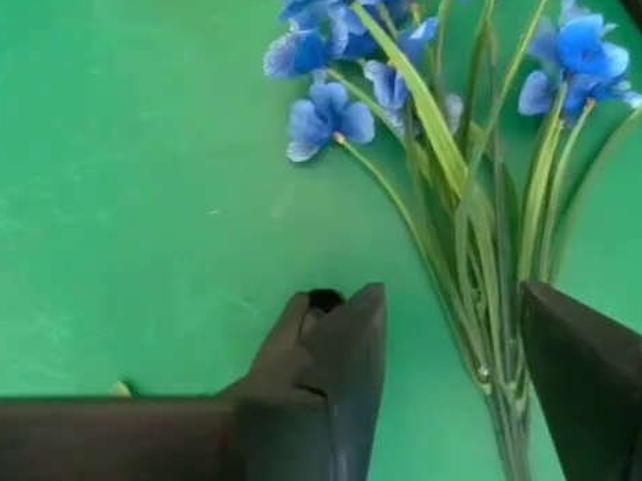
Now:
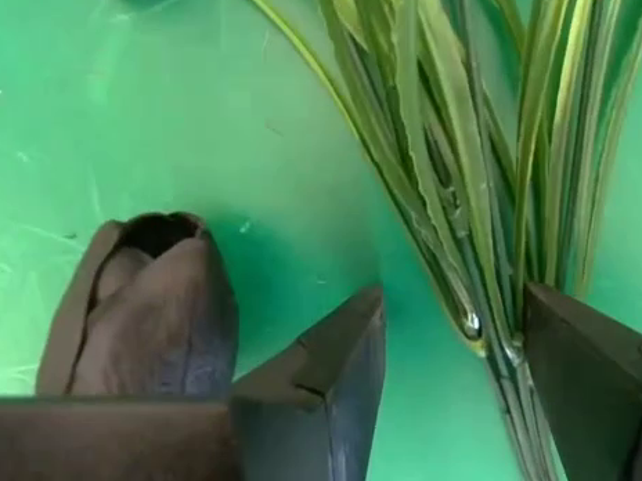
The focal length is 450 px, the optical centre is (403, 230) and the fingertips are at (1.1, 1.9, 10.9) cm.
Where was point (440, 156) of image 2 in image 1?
[472, 271]
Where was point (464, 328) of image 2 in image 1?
[478, 375]
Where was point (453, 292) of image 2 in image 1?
[472, 351]
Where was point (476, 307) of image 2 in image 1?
[487, 362]
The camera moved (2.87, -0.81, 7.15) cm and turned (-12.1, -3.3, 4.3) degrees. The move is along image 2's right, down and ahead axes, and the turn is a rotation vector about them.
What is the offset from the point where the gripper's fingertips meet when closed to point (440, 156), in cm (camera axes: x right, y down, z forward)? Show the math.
Same point in image 1: (472, 271)
Lens distortion: small
Corrected for the turn = (472, 271) rotated by (12.1, 3.3, -4.3) degrees = (499, 169)
Disparity in x = 499 - 440 = 59 px
Pixels from centre = 499 - 403 = 96 px
Depth = (focal length * move right - pixels from centre * move ahead) / disparity = (450 * 2.87 - 96 * 7.15) / 59 = (1291.5 - 686.4) / 59 = 605.1 / 59 = 10.3 cm
Right of the camera = (x - centre x) * depth / focal length = (440 - 403) * 10.3 / 450 = 0.8 cm
Down from the camera = (y - centre y) * depth / focal length = (156 - 230) * 10.3 / 450 = -1.7 cm
Offset = (right, down, depth) - fingertips = (0.8, -1.7, 10.3) - (1.1, 1.9, 10.9) = (-0.3, -3.6, -0.6) cm
Between the fingers? no
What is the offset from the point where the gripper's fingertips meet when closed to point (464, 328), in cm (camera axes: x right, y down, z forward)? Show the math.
Same point in image 1: (478, 375)
Lens distortion: small
Corrected for the turn = (478, 375) rotated by (12.1, 3.3, -4.3) degrees = (508, 270)
Disparity in y = 270 - 328 = -58 px
Pixels from centre = 270 - 230 = 40 px
Depth = (focal length * move down - pixels from centre * move ahead) / disparity = (450 * (-0.81) - 40 * 7.15) / (-58) = (-364.5 - 286) / (-58) = -650.5 / (-58) = 11.2 cm
Right of the camera = (x - centre x) * depth / focal length = (464 - 403) * 11.2 / 450 = 1.5 cm
Down from the camera = (y - centre y) * depth / focal length = (328 - 230) * 11.2 / 450 = 2.4 cm
Offset = (right, down, depth) - fingertips = (1.5, 2.4, 11.2) - (1.1, 1.9, 10.9) = (0.4, 0.5, 0.3) cm
Between the fingers? yes
